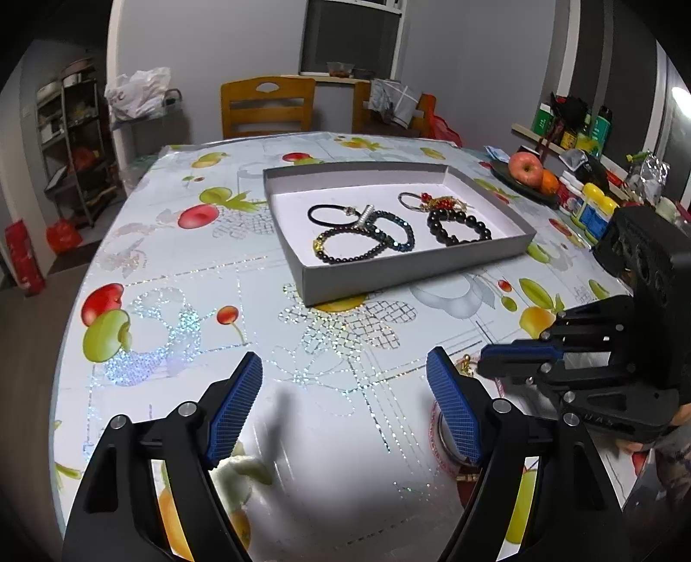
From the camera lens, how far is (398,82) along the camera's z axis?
110.0 cm

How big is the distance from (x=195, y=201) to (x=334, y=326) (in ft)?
0.838

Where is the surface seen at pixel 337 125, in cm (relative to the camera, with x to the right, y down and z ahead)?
(-4.4, -83.0, 120.0)

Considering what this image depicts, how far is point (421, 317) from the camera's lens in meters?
0.200

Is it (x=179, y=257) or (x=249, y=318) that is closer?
(x=249, y=318)

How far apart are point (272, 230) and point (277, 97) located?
1.039 metres

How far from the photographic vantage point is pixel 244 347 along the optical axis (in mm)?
164

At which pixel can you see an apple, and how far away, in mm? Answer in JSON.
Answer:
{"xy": [524, 169], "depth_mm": 446}

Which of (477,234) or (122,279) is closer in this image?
(122,279)

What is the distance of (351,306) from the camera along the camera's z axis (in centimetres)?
20.1

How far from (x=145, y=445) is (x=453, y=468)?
0.501ft

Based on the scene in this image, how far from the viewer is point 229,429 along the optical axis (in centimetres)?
7.6

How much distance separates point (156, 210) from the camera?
27.3 centimetres

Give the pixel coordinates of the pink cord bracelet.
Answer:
[434, 425]

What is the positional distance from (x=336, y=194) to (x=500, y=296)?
0.227 metres

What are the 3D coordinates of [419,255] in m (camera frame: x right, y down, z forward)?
(0.056, -0.023, 0.198)

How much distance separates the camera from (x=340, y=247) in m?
0.245

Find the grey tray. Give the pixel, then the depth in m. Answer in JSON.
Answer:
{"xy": [410, 268], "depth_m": 0.207}

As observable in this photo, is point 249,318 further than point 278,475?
Yes

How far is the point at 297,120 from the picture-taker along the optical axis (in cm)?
100.7
